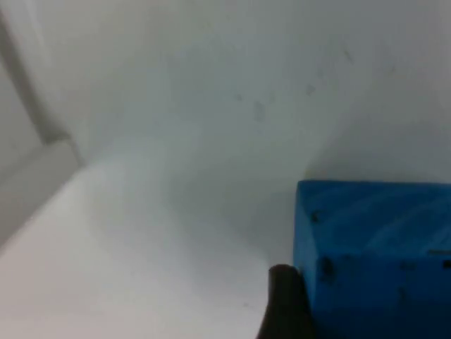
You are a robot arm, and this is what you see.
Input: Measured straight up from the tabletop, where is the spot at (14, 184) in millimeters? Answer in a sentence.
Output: The spot at (14, 184) is 37 mm above the tabletop.
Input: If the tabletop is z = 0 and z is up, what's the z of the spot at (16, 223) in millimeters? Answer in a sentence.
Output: The spot at (16, 223) is 44 mm above the tabletop.
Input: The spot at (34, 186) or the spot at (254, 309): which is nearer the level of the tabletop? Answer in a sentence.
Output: The one that's lower is the spot at (254, 309).
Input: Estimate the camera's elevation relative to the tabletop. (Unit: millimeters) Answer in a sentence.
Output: The lens's height over the tabletop is 137 mm.
